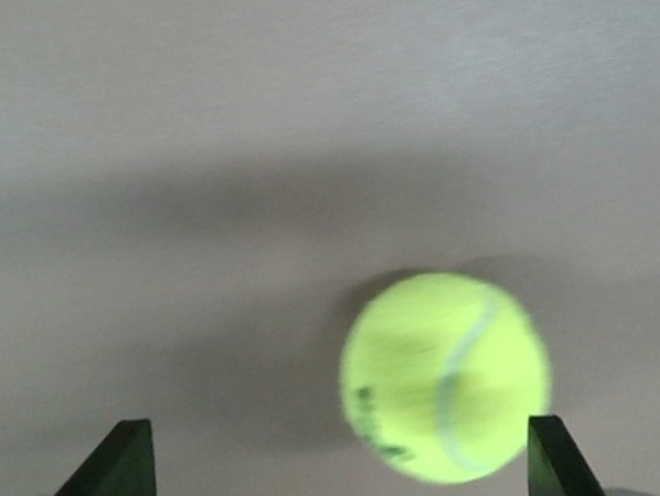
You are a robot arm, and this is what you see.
**How do the surface at (467, 293) and the surface at (580, 417) compare, which is closer to the camera?**
the surface at (467, 293)

**Say the depth of the surface at (513, 189).**
9.1 inches

**From the surface at (632, 260), how far is the surface at (227, 314)?**
6.2 inches

**How far back from the lens is the surface at (511, 153)?**
9.0 inches

**Less than 24 inches between the lens and the surface at (227, 314)? Answer yes or no.**
yes

**the camera and the surface at (58, 155) less than 5 inches apart? Answer yes or no.**
no

**Range to the surface at (632, 260)?**
9.2 inches

